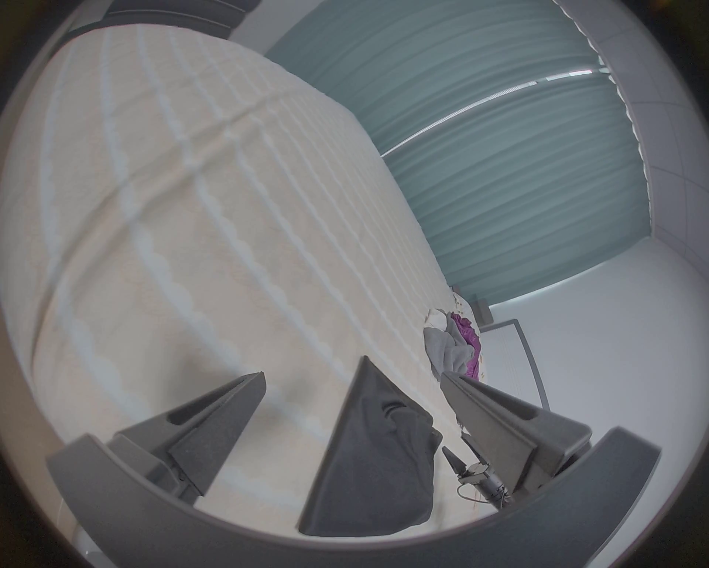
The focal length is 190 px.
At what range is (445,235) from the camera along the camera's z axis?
59.01 inches

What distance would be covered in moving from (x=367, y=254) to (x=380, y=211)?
260mm

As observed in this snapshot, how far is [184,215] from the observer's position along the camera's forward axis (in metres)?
0.130

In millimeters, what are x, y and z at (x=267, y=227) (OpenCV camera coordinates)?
(-102, -67, 210)

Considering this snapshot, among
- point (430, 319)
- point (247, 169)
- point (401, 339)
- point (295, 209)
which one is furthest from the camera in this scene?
point (430, 319)

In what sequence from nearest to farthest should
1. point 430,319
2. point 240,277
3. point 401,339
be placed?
point 240,277 < point 401,339 < point 430,319

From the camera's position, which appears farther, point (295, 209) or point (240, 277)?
point (295, 209)

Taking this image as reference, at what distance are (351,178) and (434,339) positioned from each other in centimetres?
50.6

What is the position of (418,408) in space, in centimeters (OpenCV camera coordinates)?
(13.3, 25.3, 34.0)

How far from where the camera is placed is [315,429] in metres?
0.166

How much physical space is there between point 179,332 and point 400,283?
0.466 metres

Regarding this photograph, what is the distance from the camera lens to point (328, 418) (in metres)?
0.184

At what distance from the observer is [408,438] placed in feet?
0.875

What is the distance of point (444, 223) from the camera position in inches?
57.07

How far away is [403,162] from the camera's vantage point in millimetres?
1303

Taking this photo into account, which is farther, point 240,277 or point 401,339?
point 401,339

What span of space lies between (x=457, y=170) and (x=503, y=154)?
385 millimetres

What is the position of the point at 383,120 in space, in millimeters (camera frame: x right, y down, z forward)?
(229, -1243, 1173)

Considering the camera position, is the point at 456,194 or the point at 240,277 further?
the point at 456,194

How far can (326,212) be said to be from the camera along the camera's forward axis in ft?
1.058

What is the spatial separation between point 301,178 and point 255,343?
10.70 inches

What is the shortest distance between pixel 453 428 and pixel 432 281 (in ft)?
2.087

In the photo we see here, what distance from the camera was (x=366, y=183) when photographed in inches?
22.67
